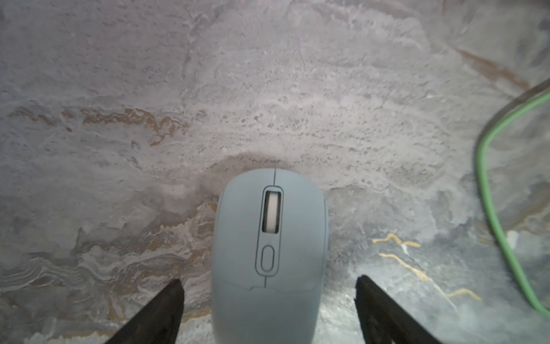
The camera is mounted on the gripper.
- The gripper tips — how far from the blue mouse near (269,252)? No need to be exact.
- 1 in
